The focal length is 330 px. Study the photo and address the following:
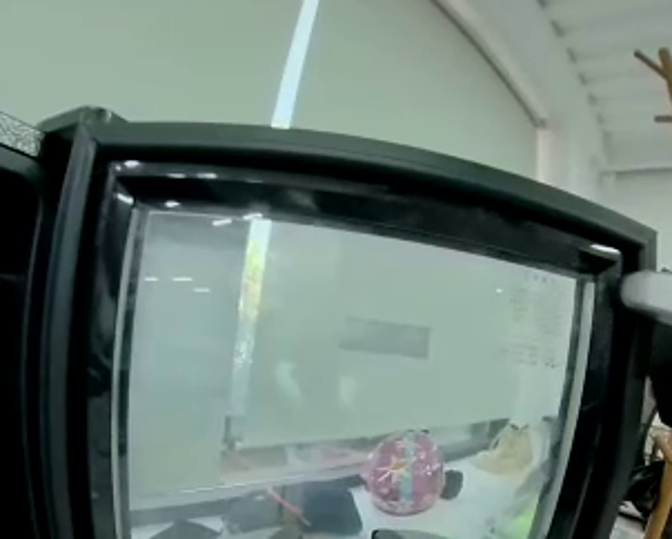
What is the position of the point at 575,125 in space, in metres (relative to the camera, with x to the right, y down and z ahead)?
(1.697, -1.132, 2.173)

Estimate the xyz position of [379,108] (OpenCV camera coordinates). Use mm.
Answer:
(147, -568, 1175)

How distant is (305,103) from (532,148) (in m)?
1.796

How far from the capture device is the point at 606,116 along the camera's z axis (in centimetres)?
229.0

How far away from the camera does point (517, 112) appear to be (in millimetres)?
1964

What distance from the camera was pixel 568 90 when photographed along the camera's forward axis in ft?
6.701

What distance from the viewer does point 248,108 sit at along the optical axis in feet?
2.861

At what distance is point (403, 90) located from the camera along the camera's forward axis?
1263mm

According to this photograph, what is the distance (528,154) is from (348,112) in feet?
5.013

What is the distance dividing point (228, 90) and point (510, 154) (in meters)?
1.622

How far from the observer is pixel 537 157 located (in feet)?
7.026

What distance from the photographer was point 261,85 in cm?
89.8

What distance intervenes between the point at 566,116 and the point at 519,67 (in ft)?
1.989

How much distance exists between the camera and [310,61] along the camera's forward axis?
1.002 meters

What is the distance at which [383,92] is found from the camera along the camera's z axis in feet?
3.912

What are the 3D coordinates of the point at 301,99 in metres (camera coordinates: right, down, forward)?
(-0.098, -0.498, 0.975)
